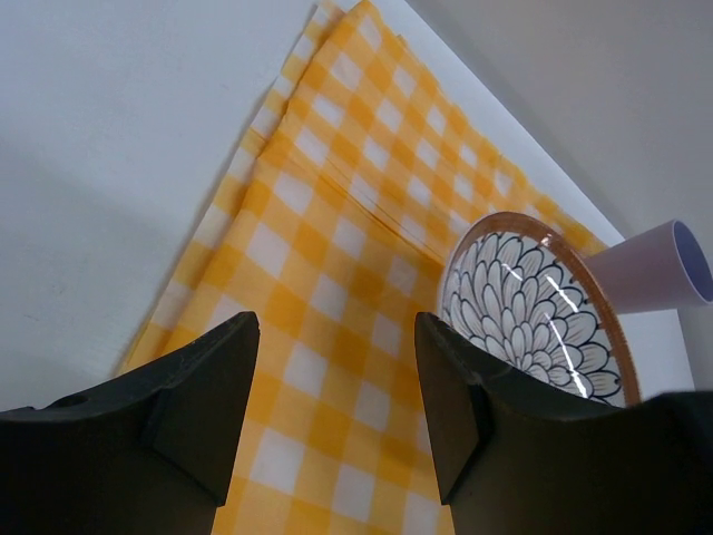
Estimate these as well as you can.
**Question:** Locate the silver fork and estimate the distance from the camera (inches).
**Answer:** This image doesn't seem to have a silver fork in it.

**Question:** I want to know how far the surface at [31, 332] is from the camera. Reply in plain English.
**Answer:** Roughly 7.0 inches from the viewpoint.

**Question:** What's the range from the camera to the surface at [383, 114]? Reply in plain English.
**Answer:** Roughly 14.8 inches.

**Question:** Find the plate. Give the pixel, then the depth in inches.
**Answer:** [535, 305], 13.0 inches

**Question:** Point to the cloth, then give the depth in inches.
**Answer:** [333, 223], 11.7 inches

